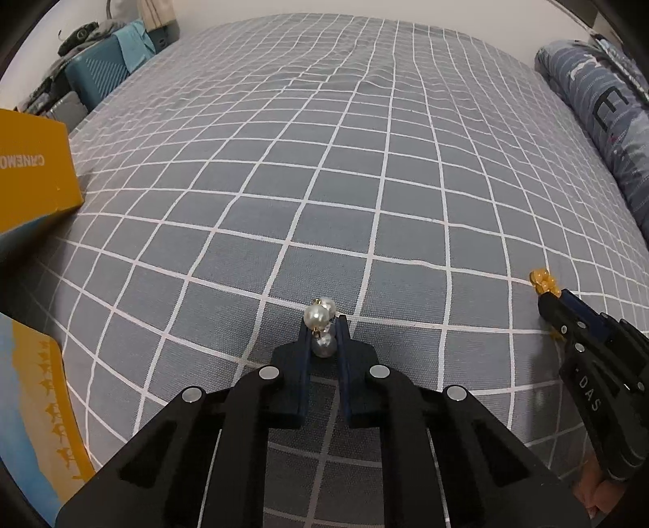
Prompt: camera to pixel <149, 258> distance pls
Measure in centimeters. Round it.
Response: I'd estimate 14cm.

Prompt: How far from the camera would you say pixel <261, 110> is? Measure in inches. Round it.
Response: It's about 10in away.

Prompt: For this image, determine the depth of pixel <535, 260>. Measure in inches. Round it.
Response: Estimated at 6in.

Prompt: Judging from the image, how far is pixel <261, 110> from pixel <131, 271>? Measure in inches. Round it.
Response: approx 9in

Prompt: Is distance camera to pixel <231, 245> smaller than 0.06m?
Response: no

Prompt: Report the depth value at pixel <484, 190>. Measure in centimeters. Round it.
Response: Somewhere near 18cm.

